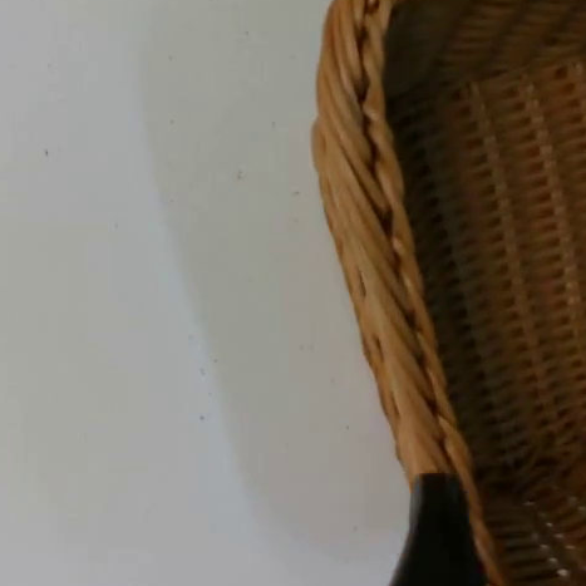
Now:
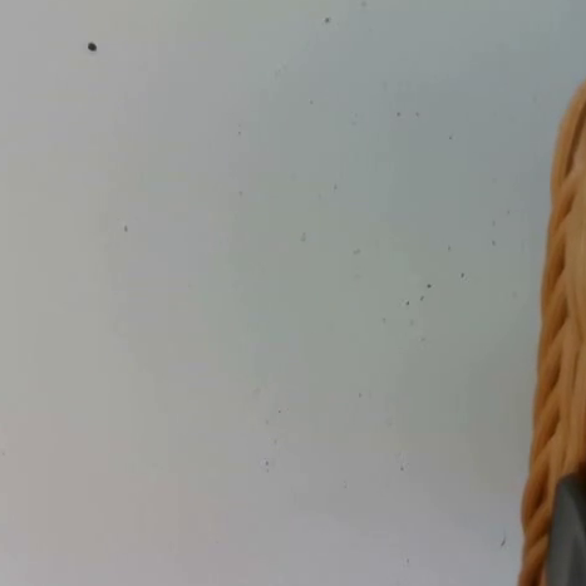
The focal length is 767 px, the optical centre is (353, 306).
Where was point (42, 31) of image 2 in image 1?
out of view
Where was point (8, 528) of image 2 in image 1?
out of view
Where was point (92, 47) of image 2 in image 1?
out of view
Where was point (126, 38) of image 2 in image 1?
out of view
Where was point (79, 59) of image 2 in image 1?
out of view
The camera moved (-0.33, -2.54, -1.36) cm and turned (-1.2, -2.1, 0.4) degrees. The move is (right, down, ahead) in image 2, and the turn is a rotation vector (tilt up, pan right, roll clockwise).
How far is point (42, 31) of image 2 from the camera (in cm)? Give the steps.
Match in image 1: out of view, so can't triangulate
Depth ≈ 22.0 cm
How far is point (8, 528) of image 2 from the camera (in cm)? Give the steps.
Match in image 1: out of view, so can't triangulate
Depth ≈ 22.1 cm
